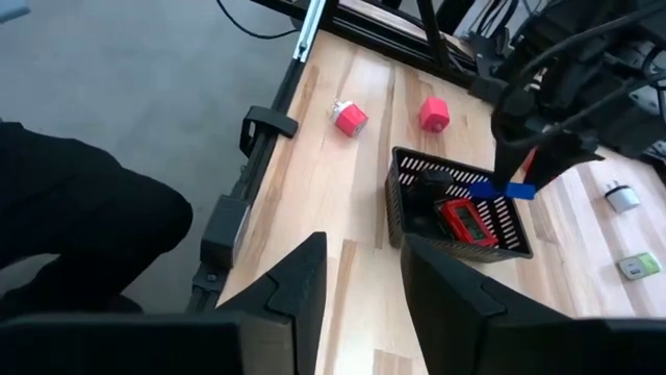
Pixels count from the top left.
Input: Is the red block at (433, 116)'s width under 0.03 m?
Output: No
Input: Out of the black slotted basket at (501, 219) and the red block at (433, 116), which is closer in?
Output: black slotted basket
